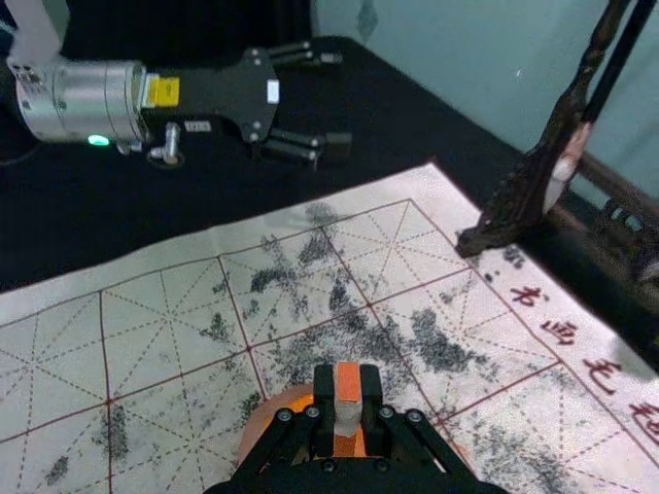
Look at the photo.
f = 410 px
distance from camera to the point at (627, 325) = 30 cm
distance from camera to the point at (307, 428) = 13 cm
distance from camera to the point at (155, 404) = 27 cm
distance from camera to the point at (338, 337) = 30 cm
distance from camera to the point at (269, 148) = 28 cm
